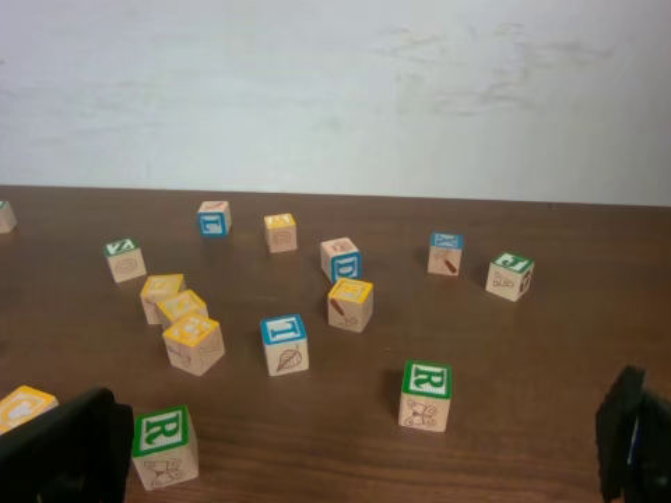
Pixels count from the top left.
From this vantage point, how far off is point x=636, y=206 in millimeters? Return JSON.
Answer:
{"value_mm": 587}
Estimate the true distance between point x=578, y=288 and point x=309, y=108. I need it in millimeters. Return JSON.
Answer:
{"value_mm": 373}
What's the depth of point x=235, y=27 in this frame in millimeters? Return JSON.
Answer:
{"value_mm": 537}
